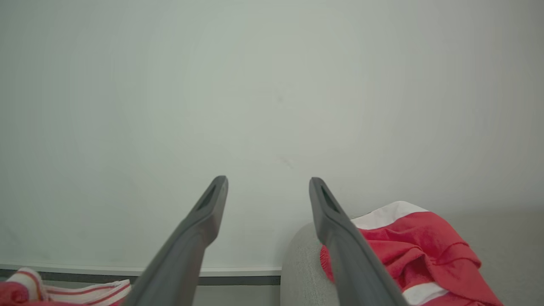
What's the distance from my viewpoint to pixel (91, 66)? About 47 cm
What's the camera's distance to pixel (308, 128)? About 53 cm
I'm wondering how far pixel (422, 161) is from pixel (154, 126). About 71 cm
